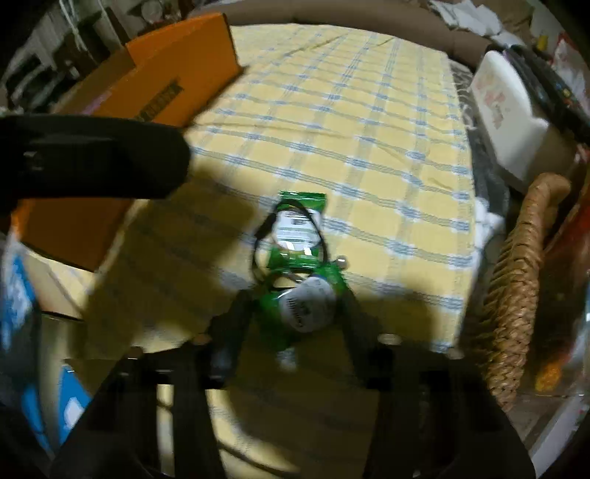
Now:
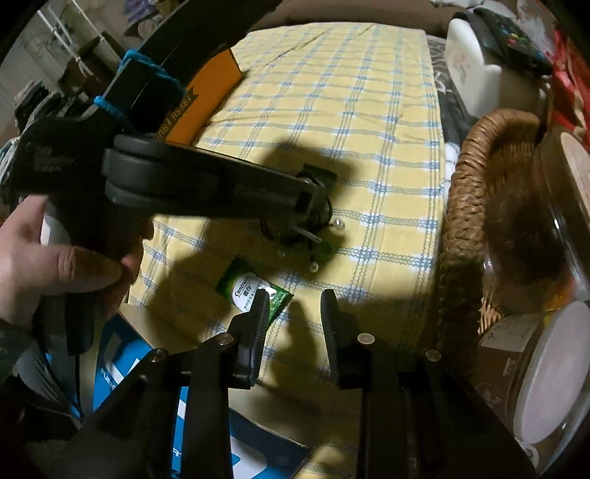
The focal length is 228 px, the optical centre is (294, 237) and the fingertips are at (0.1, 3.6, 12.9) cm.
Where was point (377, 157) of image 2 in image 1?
[399, 207]
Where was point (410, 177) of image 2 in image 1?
[435, 238]
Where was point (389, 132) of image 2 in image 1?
[413, 173]
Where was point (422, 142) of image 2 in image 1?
[450, 192]
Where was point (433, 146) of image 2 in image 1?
[462, 199]
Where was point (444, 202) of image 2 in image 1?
[472, 277]
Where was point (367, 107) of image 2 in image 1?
[387, 135]
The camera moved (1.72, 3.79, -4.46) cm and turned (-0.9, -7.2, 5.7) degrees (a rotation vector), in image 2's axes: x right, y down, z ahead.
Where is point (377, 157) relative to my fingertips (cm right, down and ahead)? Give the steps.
Match in image 1: (399, 207)
Lens distortion: small
Corrected for the turn = (399, 207) rotated by (0.9, 7.2, -5.7) degrees = (432, 189)
Disparity in x = 432 - 377 = 55 px
Pixels from centre = 432 - 294 = 138 px
Depth = (focal length * move right - pixels from centre * move ahead) / disparity = (228 * 1.72 - 138 * (-4.46)) / 55 = (392.16 - (-615.48)) / 55 = 1007.64 / 55 = 18.3 cm
Right of the camera ≈ 7.3 cm
Down from the camera ≈ -7.1 cm
Offset = (right, down, depth) - fingertips = (7.3, -7.1, 18.3) - (0.1, 3.6, 12.9) = (7.2, -10.7, 5.4) cm
Would the fingertips close on that exact spot? no
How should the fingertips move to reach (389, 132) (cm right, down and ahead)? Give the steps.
Match in image 1: (413, 173)
Lens distortion: large, but it has little effect on this depth
Corrected for the turn = (413, 173) rotated by (0.9, 7.2, -5.7) degrees = (445, 150)
Disparity in x = 445 - 389 = 56 px
Pixels from centre = 445 - 294 = 151 px
Depth = (focal length * move right - pixels from centre * move ahead) / disparity = (228 * 1.72 - 151 * (-4.46)) / 56 = (392.16 - (-673.46)) / 56 = 1065.62 / 56 = 19.0 cm
Right of the camera ≈ 9.1 cm
Down from the camera ≈ -10.2 cm
Offset = (right, down, depth) - fingertips = (9.1, -10.2, 19.0) - (0.1, 3.6, 12.9) = (9.0, -13.8, 6.1) cm
Would the fingertips close on that exact spot? no
